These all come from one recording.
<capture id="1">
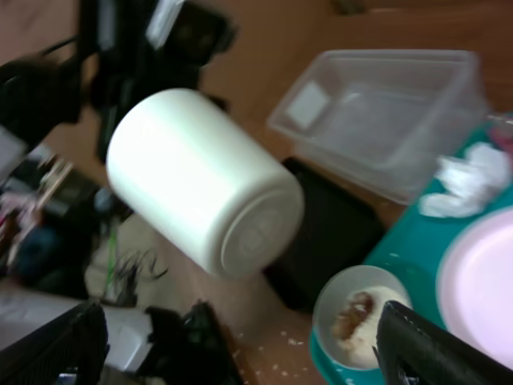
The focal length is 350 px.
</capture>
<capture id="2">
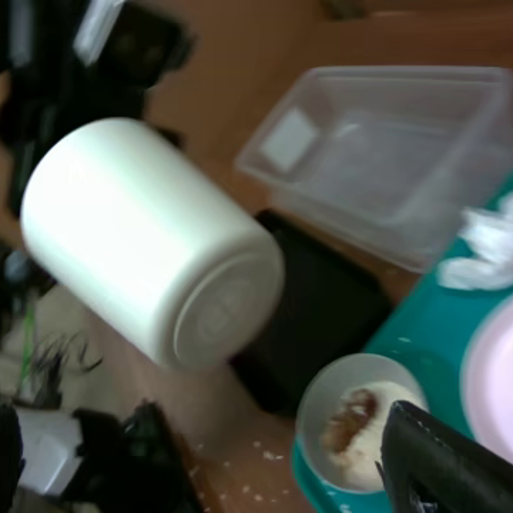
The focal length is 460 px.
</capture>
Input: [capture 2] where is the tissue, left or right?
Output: right
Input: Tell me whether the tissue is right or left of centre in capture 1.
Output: right
